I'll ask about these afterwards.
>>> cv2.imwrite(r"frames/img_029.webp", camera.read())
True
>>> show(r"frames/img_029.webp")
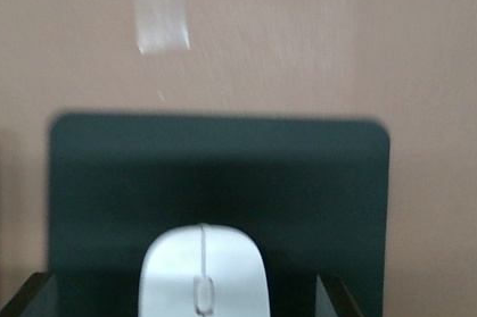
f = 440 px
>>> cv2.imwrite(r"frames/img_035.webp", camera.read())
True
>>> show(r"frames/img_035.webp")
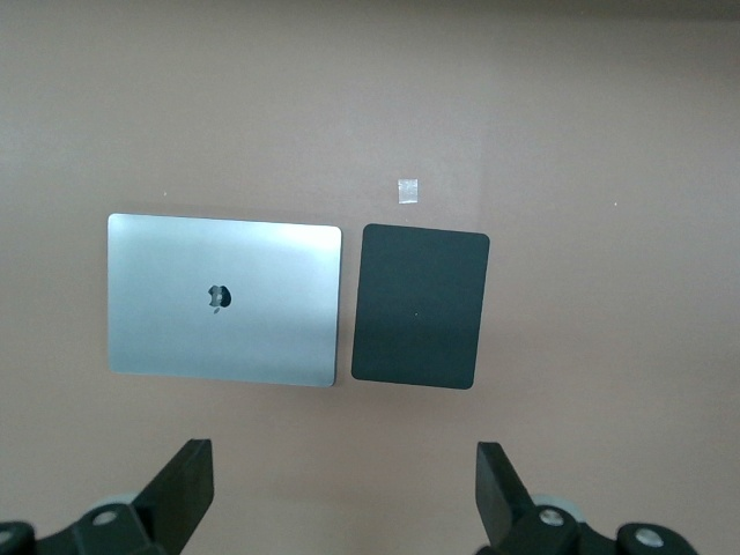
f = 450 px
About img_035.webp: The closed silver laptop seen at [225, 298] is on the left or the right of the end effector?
The answer is left.

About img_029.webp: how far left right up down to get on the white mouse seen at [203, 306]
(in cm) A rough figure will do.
Shift 1 cm to the right and 2 cm down.

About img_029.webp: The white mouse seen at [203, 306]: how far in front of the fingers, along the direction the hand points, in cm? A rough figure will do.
Something like 2 cm.

